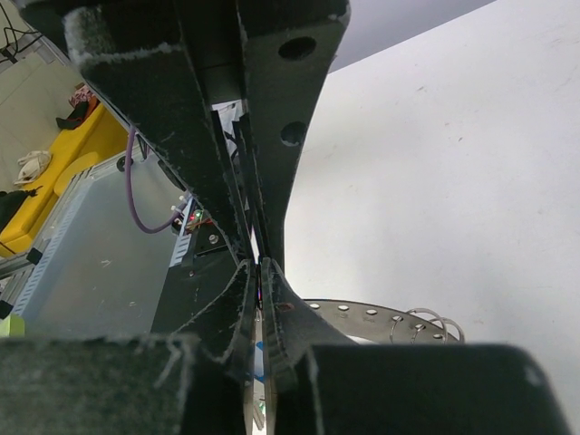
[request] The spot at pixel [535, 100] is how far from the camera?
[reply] It's 45.5 centimetres away.
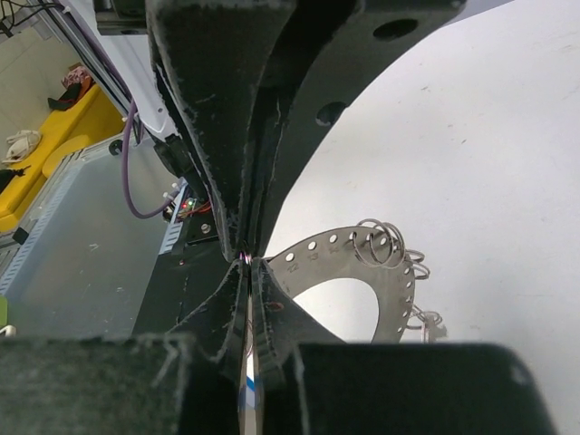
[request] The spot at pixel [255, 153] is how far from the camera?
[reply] It's 11.0 centimetres away.
